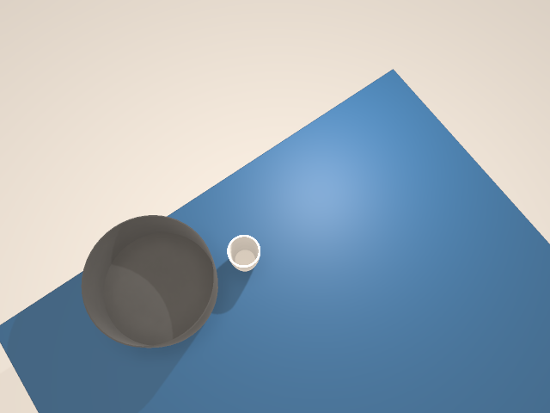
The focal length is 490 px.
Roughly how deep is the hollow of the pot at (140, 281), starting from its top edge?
about 12.2 centimeters
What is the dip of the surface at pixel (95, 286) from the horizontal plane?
about 88 degrees
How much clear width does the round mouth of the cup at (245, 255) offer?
about 6.1 centimeters
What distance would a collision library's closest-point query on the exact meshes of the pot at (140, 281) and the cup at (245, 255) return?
about 3.1 centimeters
